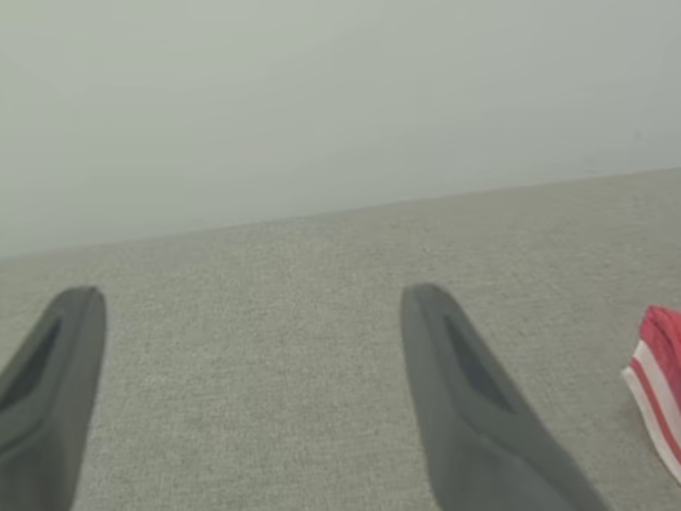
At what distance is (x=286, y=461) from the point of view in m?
0.295

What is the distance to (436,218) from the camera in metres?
0.485

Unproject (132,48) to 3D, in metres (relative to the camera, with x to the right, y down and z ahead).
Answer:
(-0.174, -0.174, 0.618)

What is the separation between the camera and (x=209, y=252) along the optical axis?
1.590 feet

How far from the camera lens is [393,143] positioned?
0.670 meters

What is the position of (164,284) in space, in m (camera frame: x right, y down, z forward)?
(-0.104, 0.017, 0.442)

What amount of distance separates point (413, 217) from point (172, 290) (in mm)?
164

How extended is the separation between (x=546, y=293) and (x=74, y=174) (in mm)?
453

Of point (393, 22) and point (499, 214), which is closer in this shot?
point (499, 214)

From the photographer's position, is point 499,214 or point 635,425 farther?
point 499,214

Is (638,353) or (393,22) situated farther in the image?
(393,22)

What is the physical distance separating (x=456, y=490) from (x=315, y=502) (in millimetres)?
203

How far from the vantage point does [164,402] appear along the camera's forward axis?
0.333m

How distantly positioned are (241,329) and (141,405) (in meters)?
0.071

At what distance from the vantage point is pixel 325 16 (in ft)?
2.026

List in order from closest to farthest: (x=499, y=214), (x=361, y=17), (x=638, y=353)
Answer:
1. (x=638, y=353)
2. (x=499, y=214)
3. (x=361, y=17)

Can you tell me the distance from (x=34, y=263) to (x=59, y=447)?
459mm

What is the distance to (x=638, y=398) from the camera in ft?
0.941

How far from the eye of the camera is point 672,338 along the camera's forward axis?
0.276 m

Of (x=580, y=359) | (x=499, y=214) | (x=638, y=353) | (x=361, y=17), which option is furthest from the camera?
(x=361, y=17)

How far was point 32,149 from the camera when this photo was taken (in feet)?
2.139

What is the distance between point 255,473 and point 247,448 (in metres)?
0.015

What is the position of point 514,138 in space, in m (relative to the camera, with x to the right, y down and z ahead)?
(0.154, -0.104, 0.678)
